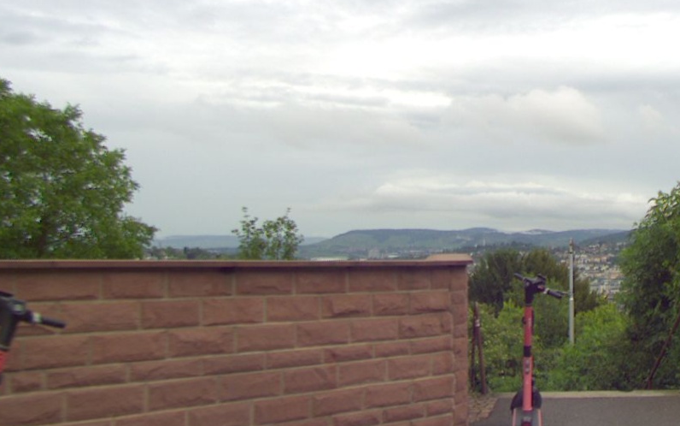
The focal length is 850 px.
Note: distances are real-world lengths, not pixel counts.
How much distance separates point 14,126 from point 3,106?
92 centimetres

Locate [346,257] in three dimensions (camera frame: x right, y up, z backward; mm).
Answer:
(53, -270, -5346)

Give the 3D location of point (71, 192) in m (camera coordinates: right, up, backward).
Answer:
(-8.20, 0.54, -27.88)

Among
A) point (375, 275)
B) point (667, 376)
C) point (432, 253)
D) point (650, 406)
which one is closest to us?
point (375, 275)

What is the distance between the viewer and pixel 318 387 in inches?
205

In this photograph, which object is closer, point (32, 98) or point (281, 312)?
point (281, 312)

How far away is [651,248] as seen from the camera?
10.2 metres

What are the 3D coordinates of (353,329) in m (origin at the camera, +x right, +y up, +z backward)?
(0.10, -0.72, -5.40)

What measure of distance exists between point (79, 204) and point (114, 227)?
2.26 metres

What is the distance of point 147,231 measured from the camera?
3057 centimetres

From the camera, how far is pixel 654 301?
10408mm

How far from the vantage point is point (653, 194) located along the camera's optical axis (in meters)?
10.8

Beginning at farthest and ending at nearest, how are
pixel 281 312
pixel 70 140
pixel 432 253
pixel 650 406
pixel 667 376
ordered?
pixel 70 140, pixel 667 376, pixel 650 406, pixel 432 253, pixel 281 312

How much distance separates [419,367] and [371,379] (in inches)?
15.9

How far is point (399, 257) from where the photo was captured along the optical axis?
229 inches

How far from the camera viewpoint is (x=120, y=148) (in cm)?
2812

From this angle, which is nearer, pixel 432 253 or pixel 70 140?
pixel 432 253

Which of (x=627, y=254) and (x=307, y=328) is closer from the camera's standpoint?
(x=307, y=328)

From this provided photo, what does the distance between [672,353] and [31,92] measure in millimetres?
25118

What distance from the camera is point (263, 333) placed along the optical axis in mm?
4975

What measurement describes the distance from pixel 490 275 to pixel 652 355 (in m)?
41.4

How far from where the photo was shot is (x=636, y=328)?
433 inches

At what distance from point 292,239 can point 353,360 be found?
26.1 meters
